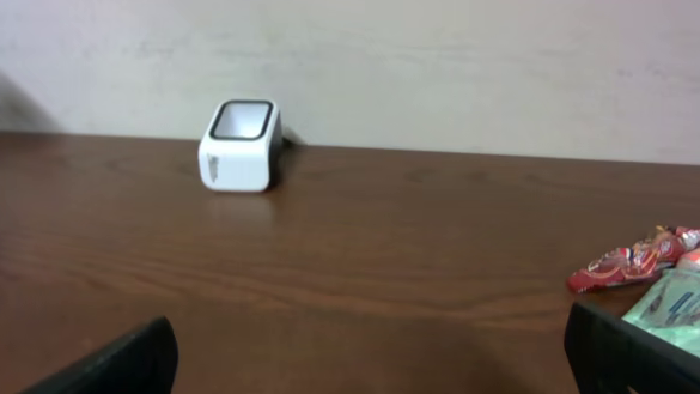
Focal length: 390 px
Question: Horizontal alignment with the pale green packet requires moving which way, left or right?
Answer: Right.

Question: Along the direction of approach, how far does the pale green packet lie ahead of the tips?
Answer: Roughly 6.1 inches.

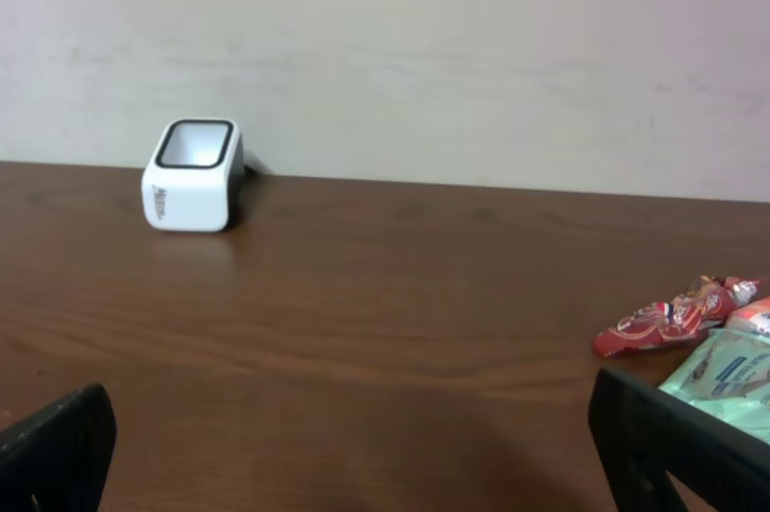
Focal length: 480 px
Question: Horizontal alignment with the pale green packet requires moving which way, left or right?
Answer: Right.

Question: Along the direction of approach, how far does the pale green packet lie ahead of the tips?
Answer: Roughly 6.1 inches.

